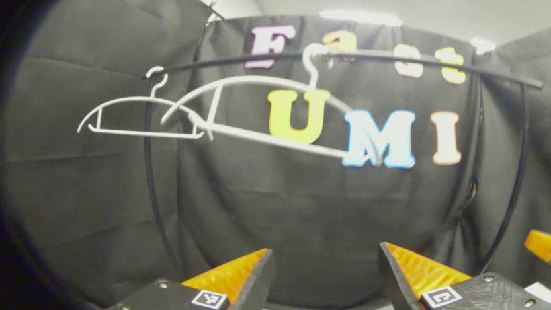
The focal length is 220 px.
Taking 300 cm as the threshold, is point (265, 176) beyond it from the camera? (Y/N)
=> N
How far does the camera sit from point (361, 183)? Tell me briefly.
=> 95.6 cm, roughly.
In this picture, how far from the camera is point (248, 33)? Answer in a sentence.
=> It's 124.3 cm away.
